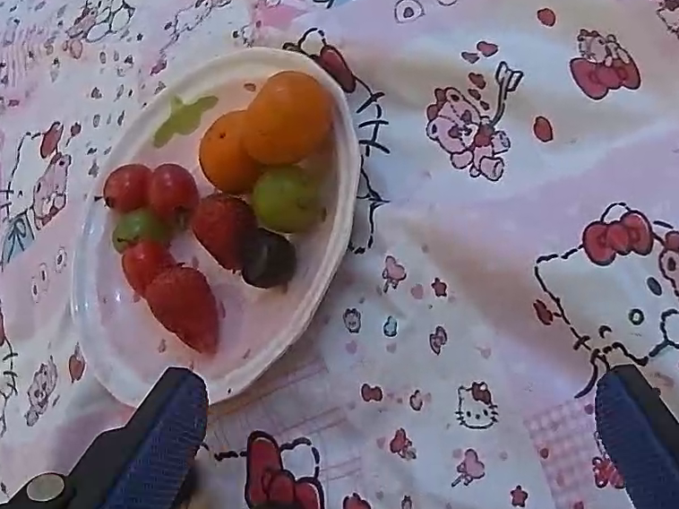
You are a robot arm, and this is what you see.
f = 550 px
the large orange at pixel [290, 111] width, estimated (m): 0.045
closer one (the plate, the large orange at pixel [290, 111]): large orange
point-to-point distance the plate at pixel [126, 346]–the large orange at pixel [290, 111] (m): 0.156
